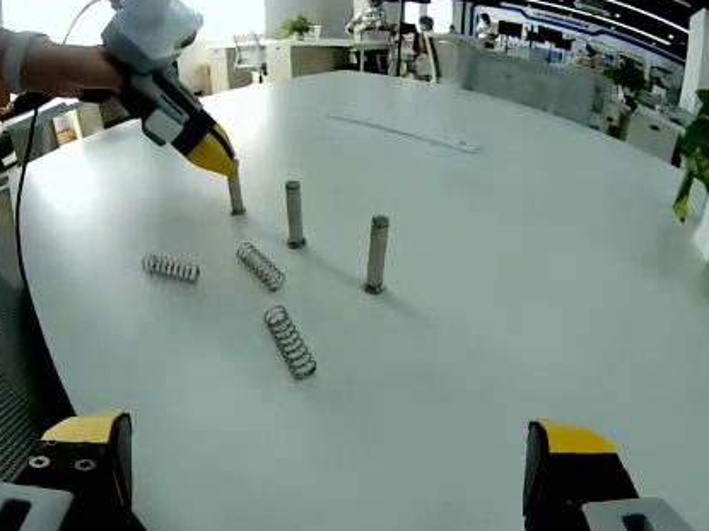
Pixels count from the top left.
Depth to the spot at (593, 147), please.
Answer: 0.656 m from the camera.
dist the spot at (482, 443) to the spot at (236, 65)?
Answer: The distance is about 4.571 m.
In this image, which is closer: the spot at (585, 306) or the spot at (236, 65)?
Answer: Looks like the spot at (585, 306).
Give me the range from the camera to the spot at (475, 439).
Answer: Somewhere near 0.172 m.
